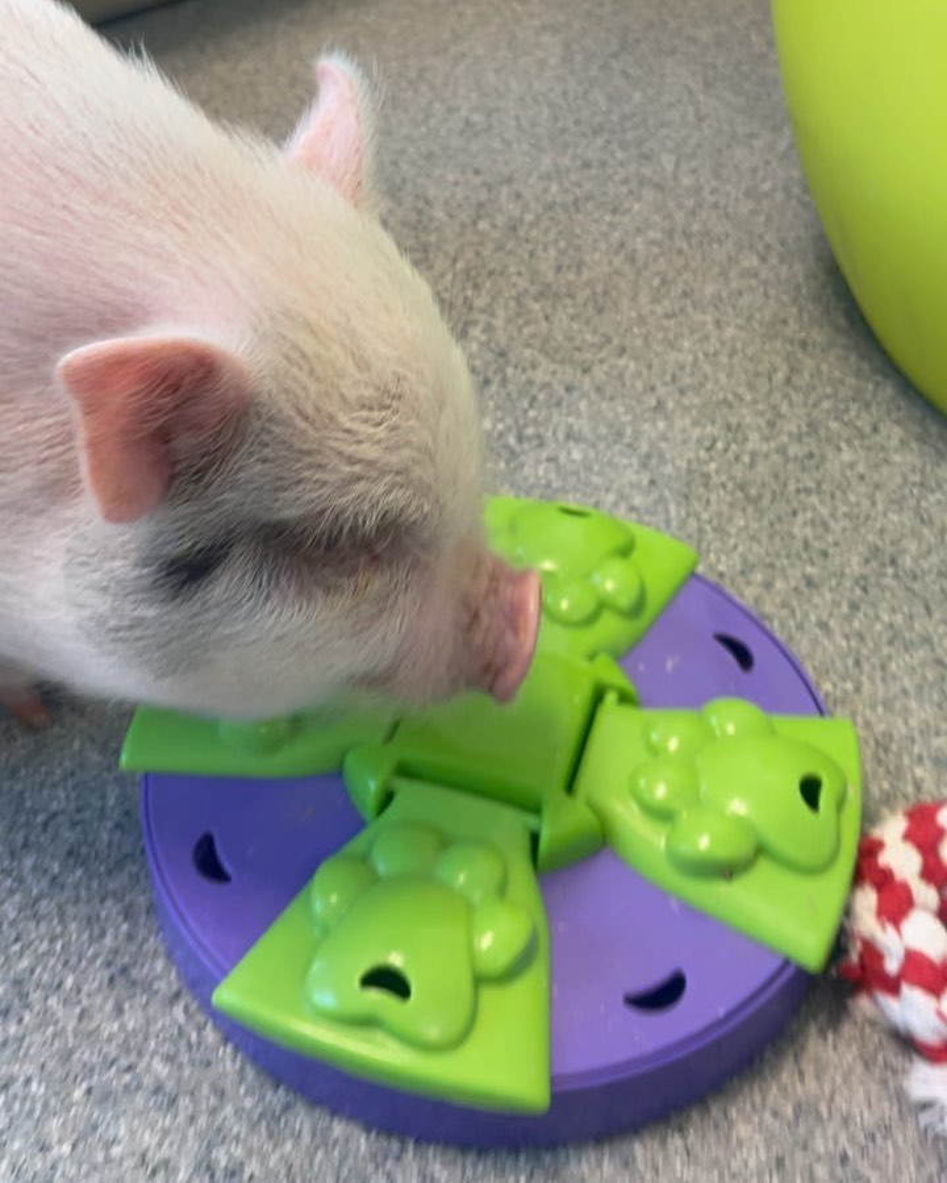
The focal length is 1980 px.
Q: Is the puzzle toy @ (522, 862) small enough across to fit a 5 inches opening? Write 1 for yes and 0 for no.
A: 0
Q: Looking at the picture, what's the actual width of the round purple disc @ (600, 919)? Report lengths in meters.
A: 0.223 meters
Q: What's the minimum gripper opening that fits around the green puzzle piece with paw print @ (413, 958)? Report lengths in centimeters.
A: 10.7 centimeters
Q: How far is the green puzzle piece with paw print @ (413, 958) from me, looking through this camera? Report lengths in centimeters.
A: 65.9 centimeters
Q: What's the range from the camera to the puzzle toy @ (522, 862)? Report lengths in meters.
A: 0.702 meters
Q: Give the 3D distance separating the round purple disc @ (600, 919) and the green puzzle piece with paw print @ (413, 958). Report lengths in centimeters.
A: 7.8 centimeters
